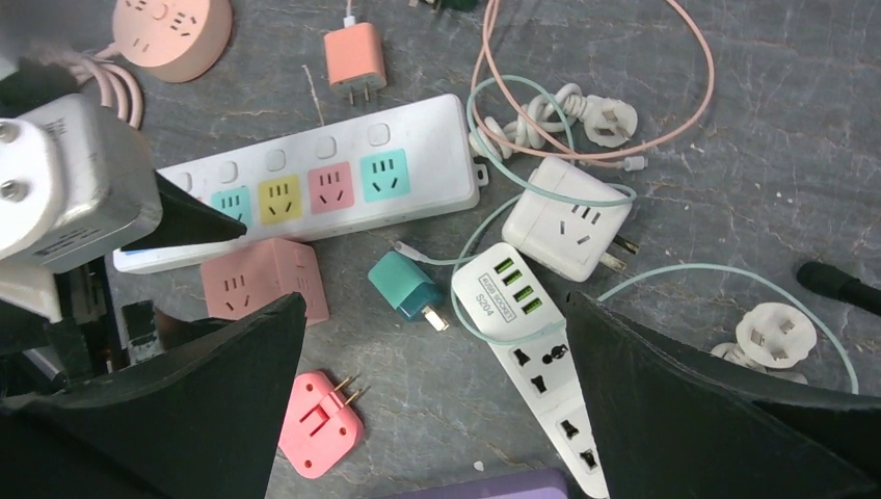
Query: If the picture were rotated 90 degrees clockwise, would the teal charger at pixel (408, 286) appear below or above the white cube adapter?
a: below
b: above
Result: b
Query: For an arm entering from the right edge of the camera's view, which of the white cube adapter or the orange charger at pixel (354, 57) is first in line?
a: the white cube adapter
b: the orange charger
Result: a
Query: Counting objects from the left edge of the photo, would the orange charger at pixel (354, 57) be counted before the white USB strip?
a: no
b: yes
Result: b
